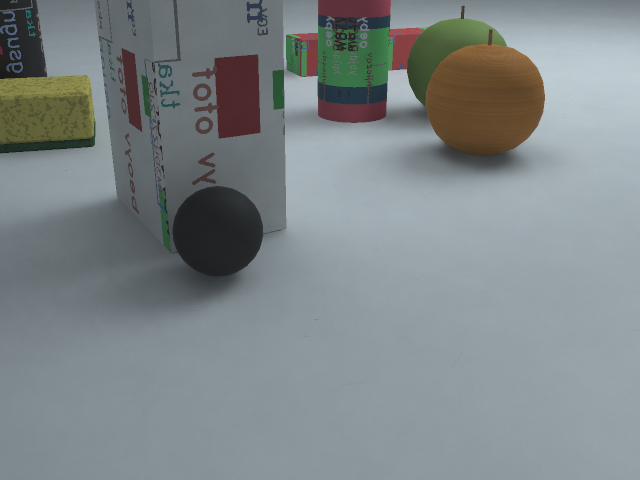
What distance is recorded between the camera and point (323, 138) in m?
0.53

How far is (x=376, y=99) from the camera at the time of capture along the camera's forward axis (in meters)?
0.58

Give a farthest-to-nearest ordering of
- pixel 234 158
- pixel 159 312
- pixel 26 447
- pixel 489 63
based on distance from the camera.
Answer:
1. pixel 489 63
2. pixel 234 158
3. pixel 159 312
4. pixel 26 447

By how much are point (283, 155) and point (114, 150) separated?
4.19 inches

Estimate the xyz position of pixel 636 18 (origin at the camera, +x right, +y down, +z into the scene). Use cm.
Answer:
(57.3, -40.1, 128.7)

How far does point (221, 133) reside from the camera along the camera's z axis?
0.33 m

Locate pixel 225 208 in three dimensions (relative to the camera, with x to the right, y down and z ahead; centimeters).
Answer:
(-4.0, -1.3, 29.9)

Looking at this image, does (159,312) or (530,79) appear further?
(530,79)

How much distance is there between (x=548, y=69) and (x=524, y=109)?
388 mm

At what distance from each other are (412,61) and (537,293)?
1.051 feet

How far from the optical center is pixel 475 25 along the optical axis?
56.1 cm

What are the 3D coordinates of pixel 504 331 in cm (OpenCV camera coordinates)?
(7.2, 3.6, 27.6)

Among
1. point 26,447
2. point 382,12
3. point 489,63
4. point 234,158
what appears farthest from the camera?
point 382,12

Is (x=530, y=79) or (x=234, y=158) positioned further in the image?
(x=530, y=79)

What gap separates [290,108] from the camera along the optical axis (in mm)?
622

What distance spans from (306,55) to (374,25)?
208 mm

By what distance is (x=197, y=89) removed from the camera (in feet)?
1.04

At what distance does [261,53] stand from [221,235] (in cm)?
9.1

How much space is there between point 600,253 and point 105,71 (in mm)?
270

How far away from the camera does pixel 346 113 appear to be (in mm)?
574

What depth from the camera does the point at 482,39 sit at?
1.815 feet

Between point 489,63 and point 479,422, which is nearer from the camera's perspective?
point 479,422

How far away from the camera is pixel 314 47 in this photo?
0.75 metres
